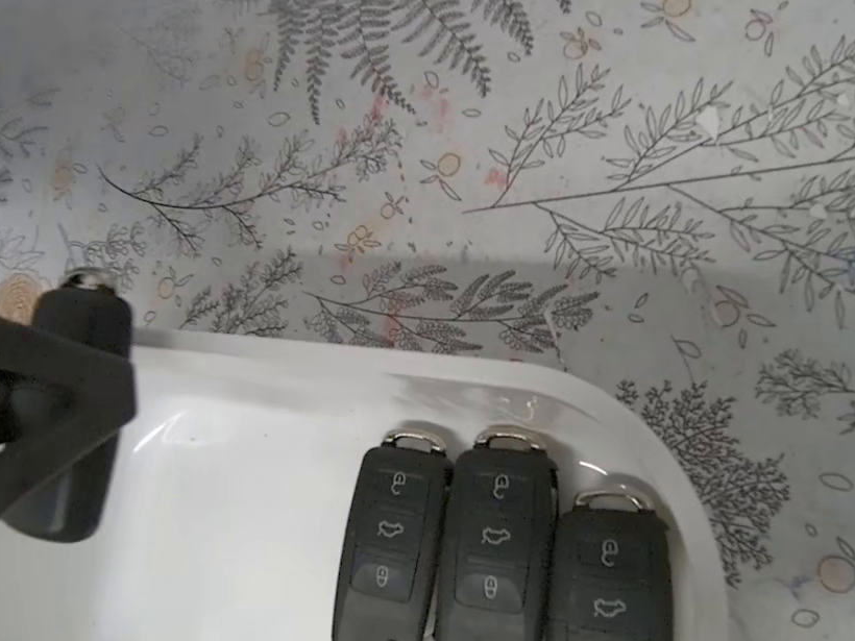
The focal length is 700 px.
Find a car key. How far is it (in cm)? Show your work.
Pixel: (493, 538)
Opposite edges: (441, 549), (547, 561)
Span in pixels = sqrt((547 - 441)**2 + (561 - 549)**2) = 107 px
True span ~ 3.2 cm
Depth = focal length * true span / span in pixels = 700 * 3.2 / 107 = 20.9 cm
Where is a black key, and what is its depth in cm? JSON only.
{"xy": [404, 477], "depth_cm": 22.1}
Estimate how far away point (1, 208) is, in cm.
35.7
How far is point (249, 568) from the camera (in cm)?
25.8
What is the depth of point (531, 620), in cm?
19.8
